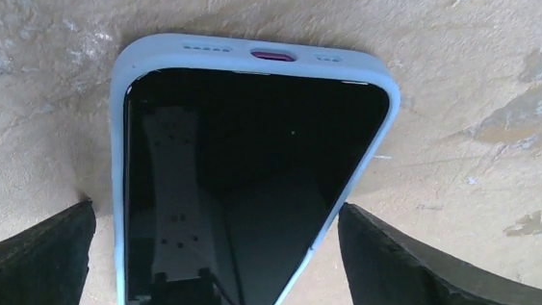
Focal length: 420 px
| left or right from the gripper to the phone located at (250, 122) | right |
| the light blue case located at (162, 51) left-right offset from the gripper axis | left: 0.009 metres |
